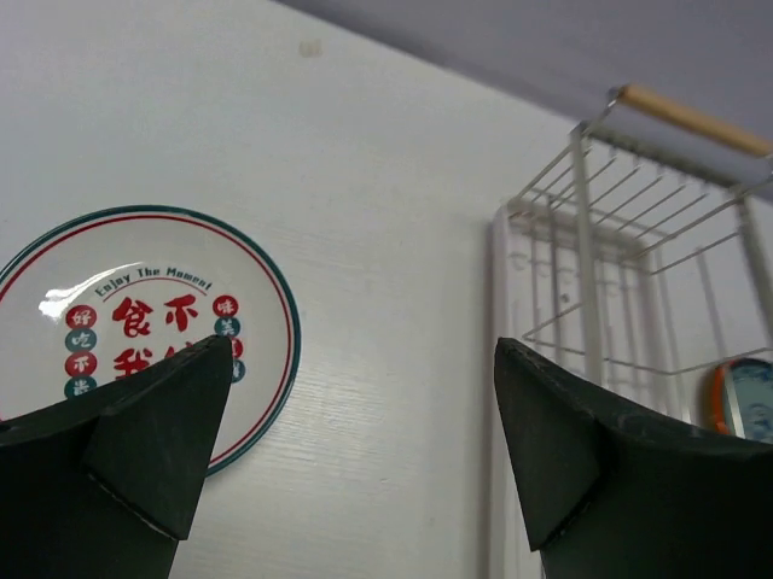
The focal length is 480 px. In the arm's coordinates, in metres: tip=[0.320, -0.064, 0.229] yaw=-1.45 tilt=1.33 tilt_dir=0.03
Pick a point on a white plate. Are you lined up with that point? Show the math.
White plate: pixel (145, 302)
Going straight down, the gripper lands at: (267, 438)
Gap right in the picture ≈ -0.097 m
Gap up in the picture ≈ 0.088 m
Picture right, in the arm's axes = (cos(yaw), sin(yaw)) = (cos(-1.45), sin(-1.45)) = (0.121, -0.993)
Picture up, in the arm's axes = (-sin(yaw), cos(yaw)) = (0.993, 0.121)
Move = gap right × picture right + gap up × picture up = -0.097 × (0.121, -0.993) + 0.088 × (0.993, 0.121) = (0.076, 0.107) m
Goal = tip + move = (0.320, -0.064) + (0.076, 0.107) = (0.396, 0.043) m
Distance to move = √(0.076² + 0.107²) = 0.131 m
Lined up (within 0.02 m)? 0.131 ≥ 0.02, so no
